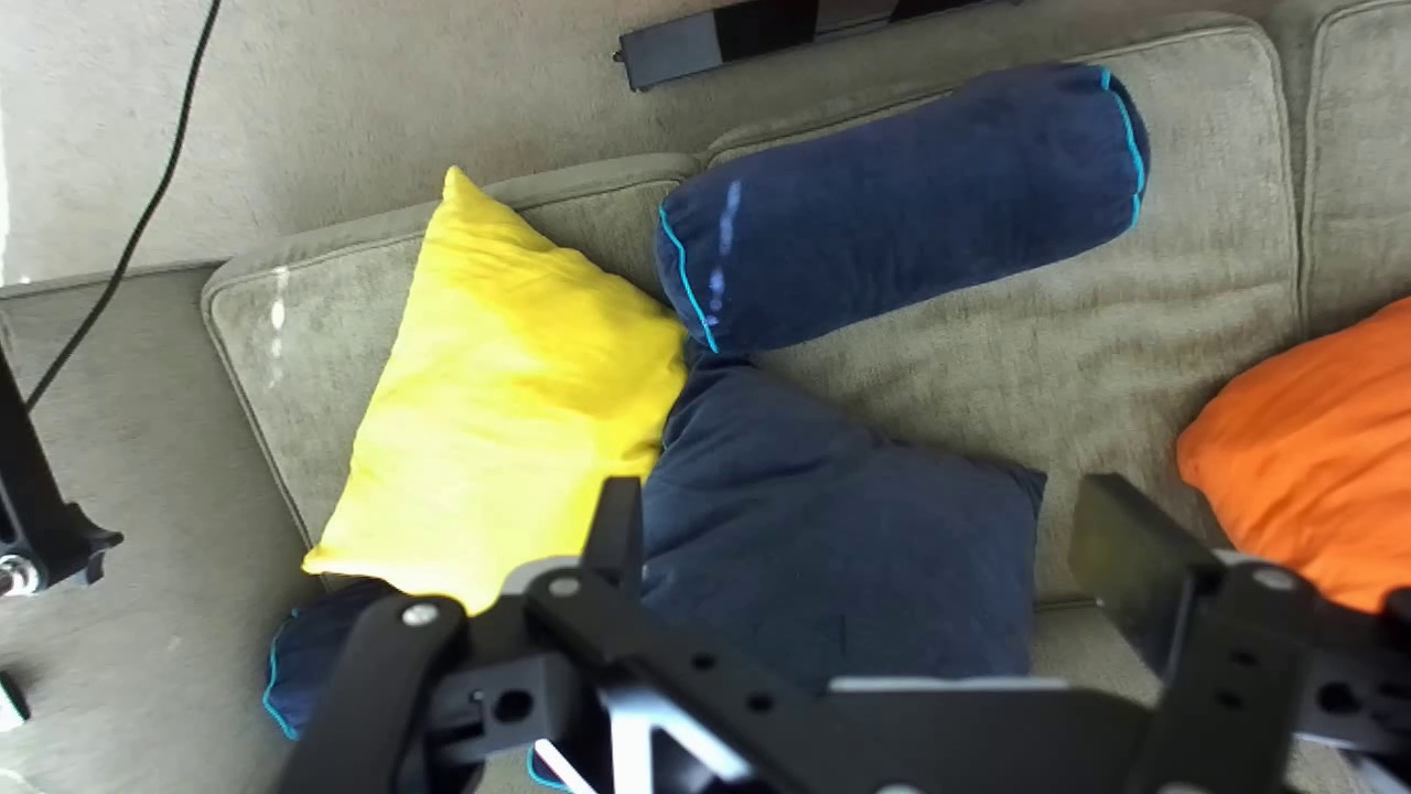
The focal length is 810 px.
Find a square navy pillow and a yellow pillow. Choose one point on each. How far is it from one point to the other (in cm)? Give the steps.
Square navy pillow: at (840, 538), depth: about 67.4 cm
Yellow pillow: at (531, 382), depth: about 73.6 cm
Offset across the image: about 30.1 cm
Depth offset = 73.6 - 67.4 = 6.2 cm
Straight-line distance = sqrt(offset across the image^2 + depth offset^2) = sqrt(30.1^2 + 6.2^2) = 30.7 cm
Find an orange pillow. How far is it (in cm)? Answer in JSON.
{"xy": [1295, 444], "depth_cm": 72.4}
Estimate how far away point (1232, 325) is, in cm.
81.0
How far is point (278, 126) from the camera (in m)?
1.293
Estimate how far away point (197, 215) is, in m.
1.348
